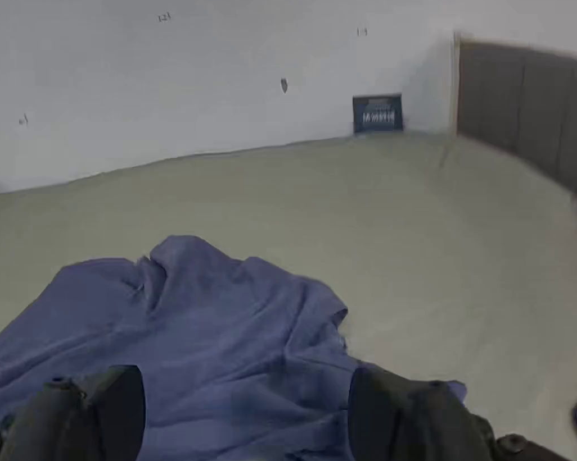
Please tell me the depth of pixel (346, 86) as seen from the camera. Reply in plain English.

Relative to the camera, pixel (346, 86) sits at a depth of 98.2 centimetres.

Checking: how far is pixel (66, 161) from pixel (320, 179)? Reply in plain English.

Measured point to point, pixel (66, 161) and pixel (320, 179) are 94.1 centimetres apart.

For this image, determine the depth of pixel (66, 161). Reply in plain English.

The z-distance from the camera to pixel (66, 161) is 97.9 centimetres.

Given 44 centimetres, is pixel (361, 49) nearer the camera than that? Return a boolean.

false

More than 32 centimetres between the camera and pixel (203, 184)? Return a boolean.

true

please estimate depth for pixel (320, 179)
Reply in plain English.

The camera is separated from pixel (320, 179) by 72.4 centimetres.

